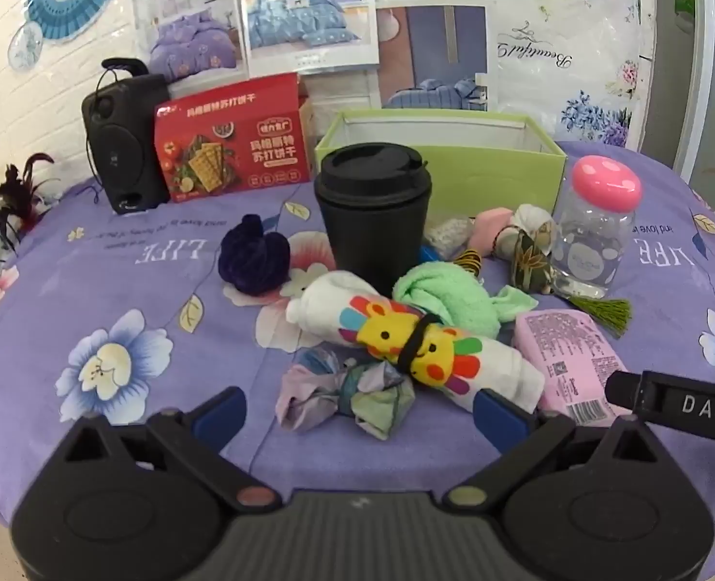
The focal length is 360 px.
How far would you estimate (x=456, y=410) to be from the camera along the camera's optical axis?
219 mm

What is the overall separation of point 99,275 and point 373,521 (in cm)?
47.1

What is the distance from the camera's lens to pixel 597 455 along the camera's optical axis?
64 millimetres

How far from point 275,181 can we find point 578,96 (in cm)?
52.9

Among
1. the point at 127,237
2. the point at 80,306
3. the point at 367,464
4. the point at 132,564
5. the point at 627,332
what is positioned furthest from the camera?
the point at 127,237

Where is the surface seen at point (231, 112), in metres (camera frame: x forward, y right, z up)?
(0.436, -0.175, 0.247)

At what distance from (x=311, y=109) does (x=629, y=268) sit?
50.9cm

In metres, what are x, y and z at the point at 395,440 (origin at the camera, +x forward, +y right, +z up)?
(0.207, 0.023, -0.092)

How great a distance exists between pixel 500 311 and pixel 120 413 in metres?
0.305

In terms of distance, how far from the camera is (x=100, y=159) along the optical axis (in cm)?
44.9

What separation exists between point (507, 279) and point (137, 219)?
0.524m

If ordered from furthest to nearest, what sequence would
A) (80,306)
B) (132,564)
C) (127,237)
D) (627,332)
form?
(127,237) → (80,306) → (627,332) → (132,564)

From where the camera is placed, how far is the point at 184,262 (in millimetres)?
377

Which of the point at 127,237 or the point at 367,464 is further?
the point at 127,237

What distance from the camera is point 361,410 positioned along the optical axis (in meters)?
0.188

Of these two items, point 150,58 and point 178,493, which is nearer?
point 178,493

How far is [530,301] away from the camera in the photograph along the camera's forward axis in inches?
10.82

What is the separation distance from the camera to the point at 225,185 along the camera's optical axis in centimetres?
49.8

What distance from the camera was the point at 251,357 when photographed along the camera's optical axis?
0.267 meters

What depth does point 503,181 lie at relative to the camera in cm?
36.3

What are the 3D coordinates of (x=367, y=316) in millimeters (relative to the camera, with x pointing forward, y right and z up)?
(214, 6, -15)

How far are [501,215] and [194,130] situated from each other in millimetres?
422
